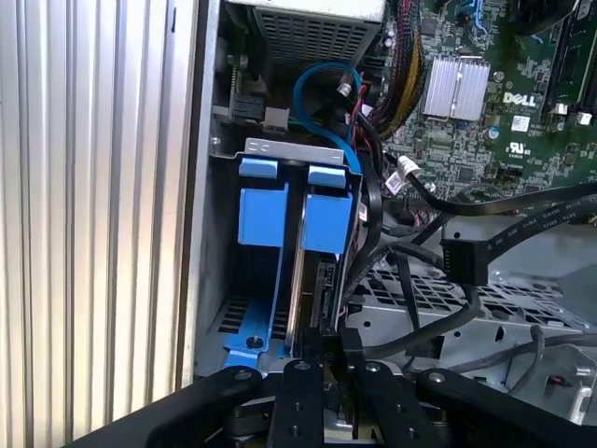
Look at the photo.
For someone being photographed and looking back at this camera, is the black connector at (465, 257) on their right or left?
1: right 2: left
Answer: 2
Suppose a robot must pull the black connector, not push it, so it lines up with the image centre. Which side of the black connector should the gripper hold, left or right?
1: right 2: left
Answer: 2
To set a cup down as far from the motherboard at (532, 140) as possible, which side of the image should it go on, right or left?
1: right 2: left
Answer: 2
